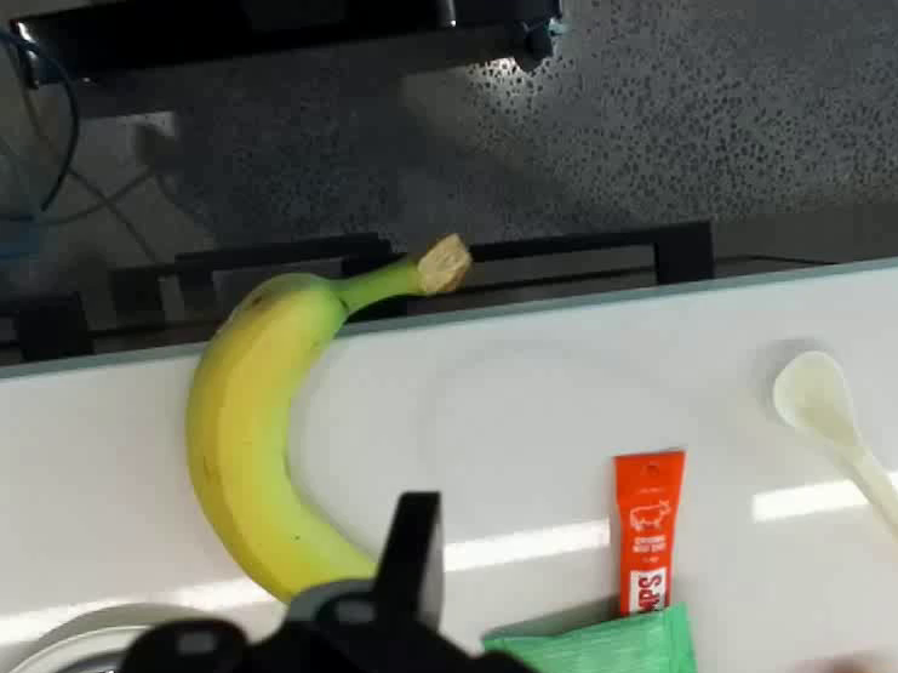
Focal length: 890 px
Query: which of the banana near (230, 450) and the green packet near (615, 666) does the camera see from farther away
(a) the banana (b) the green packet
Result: (b)
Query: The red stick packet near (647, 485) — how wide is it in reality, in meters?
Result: 0.030 m.
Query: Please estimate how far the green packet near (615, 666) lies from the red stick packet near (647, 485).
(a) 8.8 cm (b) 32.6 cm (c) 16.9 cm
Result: (a)
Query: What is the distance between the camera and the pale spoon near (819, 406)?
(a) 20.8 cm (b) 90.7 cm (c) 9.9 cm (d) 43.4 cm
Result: (d)
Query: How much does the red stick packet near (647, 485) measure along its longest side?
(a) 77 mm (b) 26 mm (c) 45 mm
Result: (a)
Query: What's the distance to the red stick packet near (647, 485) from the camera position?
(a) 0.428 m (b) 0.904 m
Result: (a)
